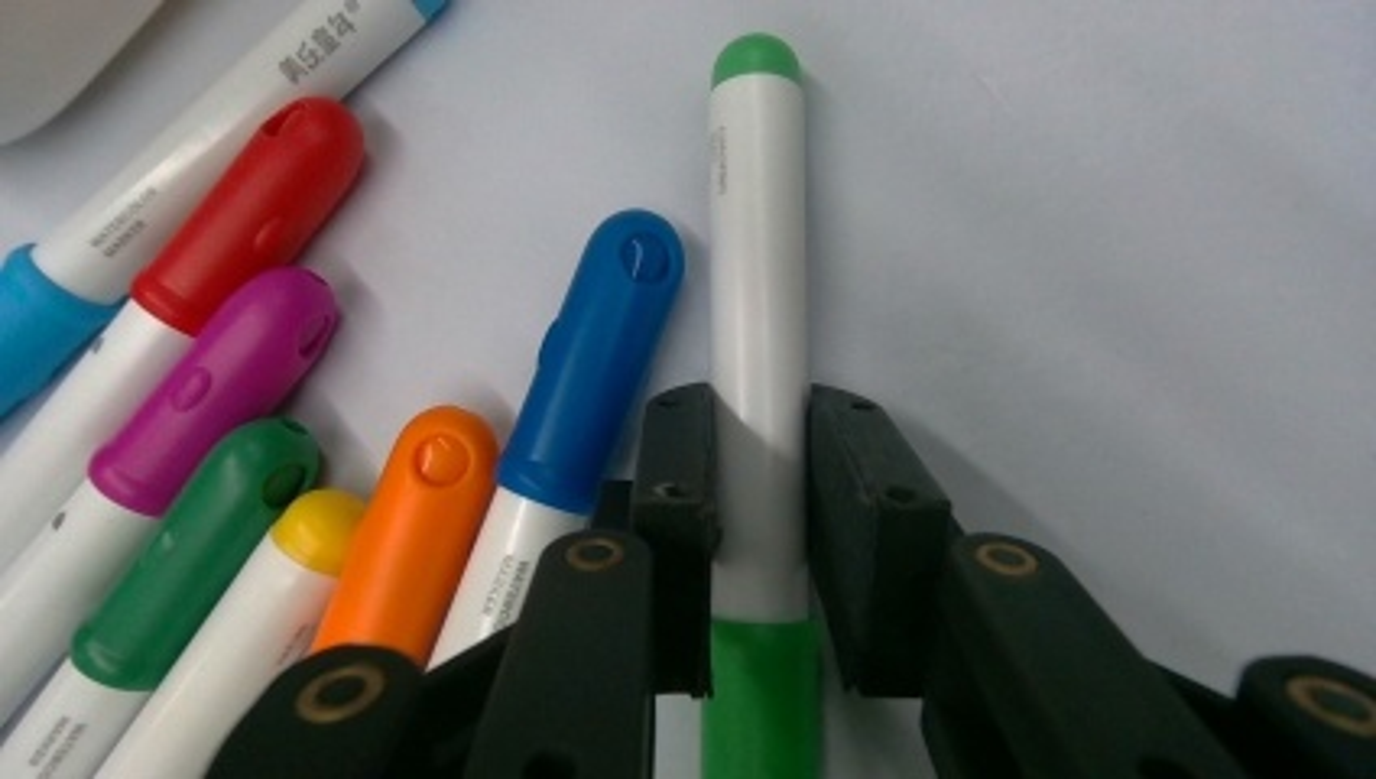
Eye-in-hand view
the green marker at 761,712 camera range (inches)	3.2
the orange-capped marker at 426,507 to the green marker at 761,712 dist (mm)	58
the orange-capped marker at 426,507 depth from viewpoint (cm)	10.8
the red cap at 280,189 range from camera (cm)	12.2
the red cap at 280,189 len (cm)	4.8
